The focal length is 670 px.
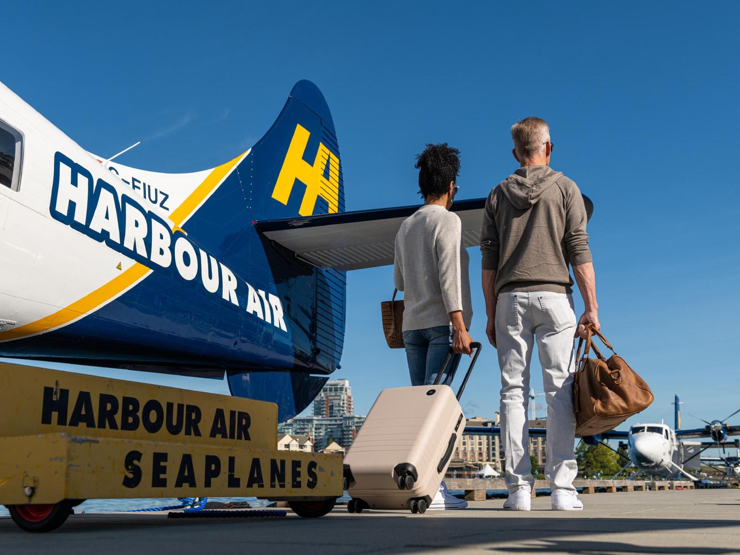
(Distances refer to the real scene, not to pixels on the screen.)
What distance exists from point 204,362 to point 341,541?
4.39 meters

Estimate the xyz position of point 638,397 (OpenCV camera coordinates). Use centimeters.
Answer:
(135, 60, 342)

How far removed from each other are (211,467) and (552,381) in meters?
1.85

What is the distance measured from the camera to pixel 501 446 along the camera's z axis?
3567mm

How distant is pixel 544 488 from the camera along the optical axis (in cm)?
1228

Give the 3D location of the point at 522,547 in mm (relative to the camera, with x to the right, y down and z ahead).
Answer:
(367, 652, 1628)

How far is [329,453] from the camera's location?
11.2 ft

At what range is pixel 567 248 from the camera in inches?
151

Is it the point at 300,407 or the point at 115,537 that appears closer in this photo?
the point at 115,537

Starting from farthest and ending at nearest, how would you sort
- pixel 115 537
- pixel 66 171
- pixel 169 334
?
1. pixel 169 334
2. pixel 66 171
3. pixel 115 537

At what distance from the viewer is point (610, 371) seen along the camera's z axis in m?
3.45

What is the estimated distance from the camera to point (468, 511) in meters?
3.62

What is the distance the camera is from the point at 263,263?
7.10m

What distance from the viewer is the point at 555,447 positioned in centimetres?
360

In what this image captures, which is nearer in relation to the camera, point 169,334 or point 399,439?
point 399,439

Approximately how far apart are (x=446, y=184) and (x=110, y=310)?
8.05ft

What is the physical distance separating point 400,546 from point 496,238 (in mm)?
2504

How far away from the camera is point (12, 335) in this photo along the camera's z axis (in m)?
3.95

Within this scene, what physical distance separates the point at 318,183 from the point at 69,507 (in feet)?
24.0

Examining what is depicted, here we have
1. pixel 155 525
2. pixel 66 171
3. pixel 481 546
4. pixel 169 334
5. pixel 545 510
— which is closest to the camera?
pixel 481 546

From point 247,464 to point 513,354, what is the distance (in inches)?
61.8

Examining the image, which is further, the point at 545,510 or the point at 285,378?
the point at 285,378

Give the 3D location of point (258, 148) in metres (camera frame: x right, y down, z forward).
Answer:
(-1.34, -1.55, 8.01)
